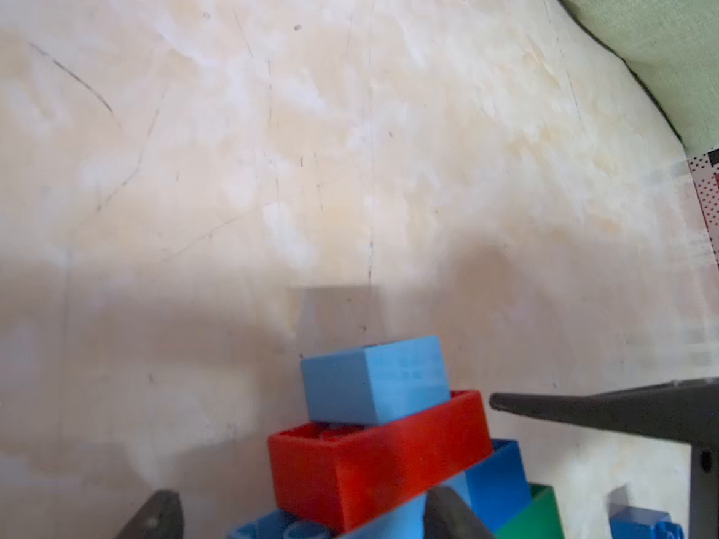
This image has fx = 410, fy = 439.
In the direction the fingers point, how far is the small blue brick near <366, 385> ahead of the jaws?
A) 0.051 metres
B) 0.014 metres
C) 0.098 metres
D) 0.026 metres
D) 0.026 metres
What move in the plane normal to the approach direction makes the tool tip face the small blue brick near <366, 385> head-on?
right 0.018 metres; up 0.012 metres
